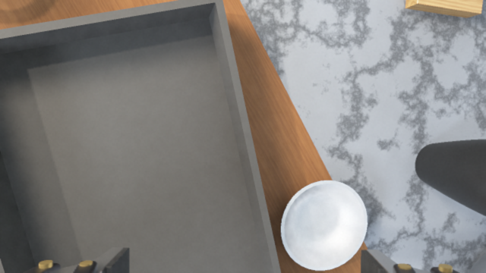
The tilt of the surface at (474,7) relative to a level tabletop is 0°.
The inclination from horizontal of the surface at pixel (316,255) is 55°.
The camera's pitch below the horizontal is 78°.
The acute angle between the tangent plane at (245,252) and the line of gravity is 90°.
